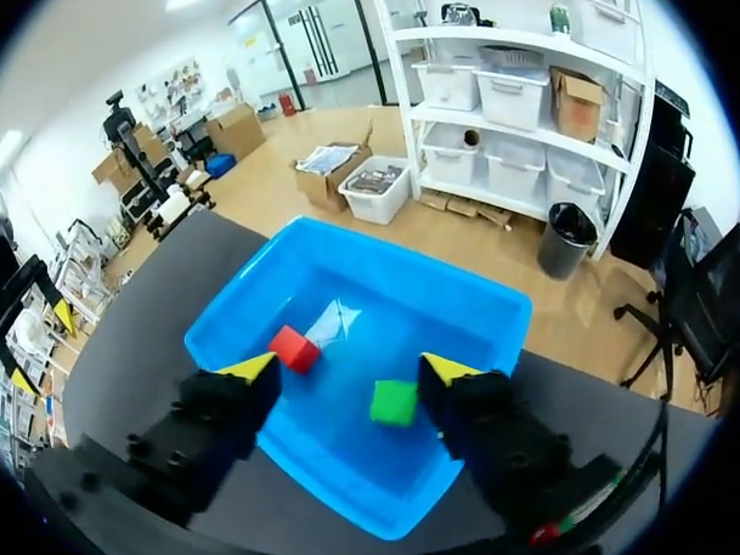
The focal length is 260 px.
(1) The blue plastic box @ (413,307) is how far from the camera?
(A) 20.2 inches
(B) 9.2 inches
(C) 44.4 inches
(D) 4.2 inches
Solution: B
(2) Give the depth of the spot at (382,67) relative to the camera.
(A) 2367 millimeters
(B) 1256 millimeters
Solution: A
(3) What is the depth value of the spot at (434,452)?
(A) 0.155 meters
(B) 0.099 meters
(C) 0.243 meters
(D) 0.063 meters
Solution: A
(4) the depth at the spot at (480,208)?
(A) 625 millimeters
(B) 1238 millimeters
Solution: B
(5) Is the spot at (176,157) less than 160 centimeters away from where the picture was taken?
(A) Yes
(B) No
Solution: B
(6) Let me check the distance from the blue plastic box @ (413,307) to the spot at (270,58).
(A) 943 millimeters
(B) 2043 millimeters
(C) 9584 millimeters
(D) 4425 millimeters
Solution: D
